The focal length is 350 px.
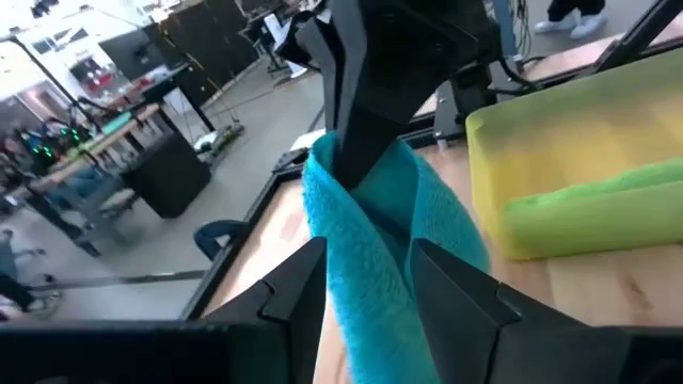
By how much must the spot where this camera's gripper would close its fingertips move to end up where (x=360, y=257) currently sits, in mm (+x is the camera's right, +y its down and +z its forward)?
(-4, 4, 18)

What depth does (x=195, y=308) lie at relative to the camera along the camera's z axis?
45.7 cm

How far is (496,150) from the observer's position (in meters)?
0.425

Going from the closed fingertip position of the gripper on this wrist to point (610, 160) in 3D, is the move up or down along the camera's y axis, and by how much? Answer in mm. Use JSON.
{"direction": "up", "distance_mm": 54}

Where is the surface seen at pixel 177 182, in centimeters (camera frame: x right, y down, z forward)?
(-157.0, -11.5, 324.0)

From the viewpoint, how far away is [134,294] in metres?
2.421

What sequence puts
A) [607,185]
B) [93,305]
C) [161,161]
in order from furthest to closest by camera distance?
[161,161] → [93,305] → [607,185]

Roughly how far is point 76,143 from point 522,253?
4.238 meters

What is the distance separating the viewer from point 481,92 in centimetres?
46.9

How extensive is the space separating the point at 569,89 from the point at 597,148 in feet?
0.306

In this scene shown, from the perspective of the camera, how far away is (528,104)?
1.375 feet

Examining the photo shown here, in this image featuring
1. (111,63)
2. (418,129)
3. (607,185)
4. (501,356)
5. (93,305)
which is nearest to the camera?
(501,356)

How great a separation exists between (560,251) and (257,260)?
1.223 feet

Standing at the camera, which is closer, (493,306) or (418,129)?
(493,306)

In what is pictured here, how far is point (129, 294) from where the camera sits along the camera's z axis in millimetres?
2451

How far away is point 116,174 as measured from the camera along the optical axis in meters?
3.220

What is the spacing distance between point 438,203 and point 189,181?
357.5 cm

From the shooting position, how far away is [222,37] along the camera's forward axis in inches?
176.05

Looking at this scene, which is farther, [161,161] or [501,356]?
[161,161]

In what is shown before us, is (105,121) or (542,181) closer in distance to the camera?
(542,181)

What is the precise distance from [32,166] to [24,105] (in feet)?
2.085

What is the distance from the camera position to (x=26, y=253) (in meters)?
4.024

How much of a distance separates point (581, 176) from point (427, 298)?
1.097 feet

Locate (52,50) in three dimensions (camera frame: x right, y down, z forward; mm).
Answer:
(-2948, -1462, 3456)

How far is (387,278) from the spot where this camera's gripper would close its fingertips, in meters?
0.024

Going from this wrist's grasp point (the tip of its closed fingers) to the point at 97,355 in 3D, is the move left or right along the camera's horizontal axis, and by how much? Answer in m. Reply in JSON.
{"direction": "left", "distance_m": 0.035}

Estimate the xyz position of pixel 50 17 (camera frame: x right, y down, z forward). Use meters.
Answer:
(-2.928, -1.771, 3.413)
